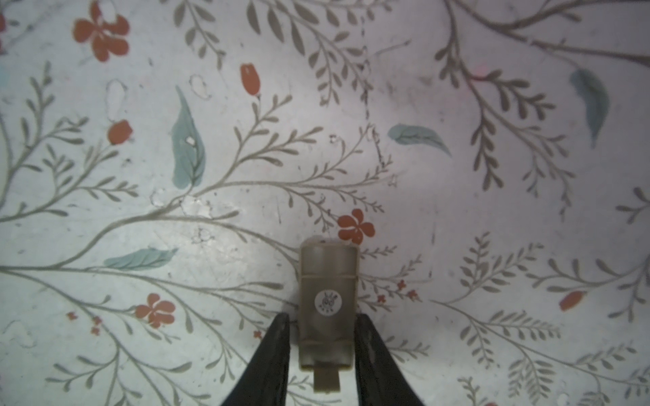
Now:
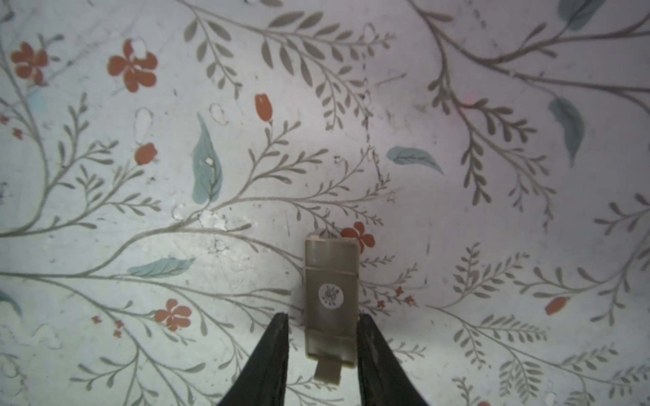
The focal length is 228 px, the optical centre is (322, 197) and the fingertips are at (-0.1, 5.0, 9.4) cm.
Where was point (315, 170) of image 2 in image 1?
[308, 151]
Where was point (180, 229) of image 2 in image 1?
[160, 217]
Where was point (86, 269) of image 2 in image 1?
[59, 261]
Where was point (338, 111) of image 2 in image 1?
[333, 84]
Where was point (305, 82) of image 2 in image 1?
[297, 50]
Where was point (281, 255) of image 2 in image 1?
[272, 246]
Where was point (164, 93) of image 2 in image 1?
[138, 63]
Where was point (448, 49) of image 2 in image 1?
[457, 12]
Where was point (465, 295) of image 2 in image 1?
[473, 289]
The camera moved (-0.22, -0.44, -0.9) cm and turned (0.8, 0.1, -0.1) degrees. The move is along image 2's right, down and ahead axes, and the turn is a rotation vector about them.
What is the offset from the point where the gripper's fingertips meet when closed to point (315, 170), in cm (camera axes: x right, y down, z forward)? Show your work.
Match in image 1: (308, 151)
Lens distortion: small
Without the rotation = (308, 151) rotated by (-0.8, -0.1, 0.1) degrees = (308, 154)
Parallax in y = 154 − 170 = -16 px
Pixels from centre = 154 − 197 = -43 px
Depth = (focal length × move down − pixels from centre × move ahead) / parallax = (228 × (-0.44) − (-43) × (-0.9)) / (-16) = (-100.32 − 38.7) / (-16) = -139.02 / (-16) = 8.7 cm
Right of the camera = (x − centre x) × depth / focal length = (315 − 322) × 8.7 / 228 = -0.3 cm
Down from the camera = (y − centre y) × depth / focal length = (170 − 197) × 8.7 / 228 = -1.0 cm
From the fingertips = (right, down, depth) − fingertips = (-0.3, -1.0, 8.7) − (-0.1, 5.0, 9.4) = (-0.2, -6.0, -0.7) cm
Between the fingers? no
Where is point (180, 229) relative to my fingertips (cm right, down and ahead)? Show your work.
Match in image 1: (160, 217)
Lens distortion: small
Without the rotation = (160, 217) rotated by (-0.8, -0.1, 0.1) degrees = (159, 220)
Parallax in x = 159 − 180 = -21 px
Pixels from centre = 159 − 322 = -163 px
Depth = (focal length × move right − pixels from centre × move ahead) / parallax = (228 × (-0.22) − (-163) × (-0.9)) / (-21) = (-50.16 − 146.7) / (-21) = -196.86 / (-21) = 9.4 cm
Right of the camera = (x − centre x) × depth / focal length = (180 − 322) × 9.4 / 228 = -5.9 cm
Down from the camera = (y − centre y) × depth / focal length = (229 − 197) × 9.4 / 228 = 1.3 cm
From the fingertips = (right, down, depth) − fingertips = (-5.9, 1.3, 9.4) − (-0.1, 5.0, 9.4) = (-5.8, -3.7, 0.0) cm
Between the fingers? no
